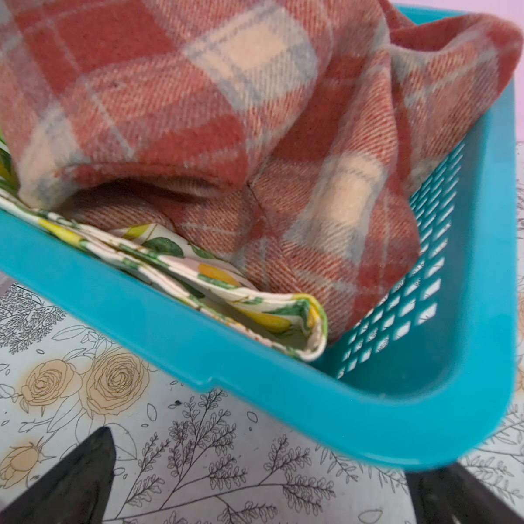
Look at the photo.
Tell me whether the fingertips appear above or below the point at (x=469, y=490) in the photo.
Above
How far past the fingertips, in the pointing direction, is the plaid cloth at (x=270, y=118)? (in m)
Roughly 0.062 m
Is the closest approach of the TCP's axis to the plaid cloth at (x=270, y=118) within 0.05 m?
Nope
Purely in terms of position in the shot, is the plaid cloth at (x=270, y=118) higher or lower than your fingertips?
Higher
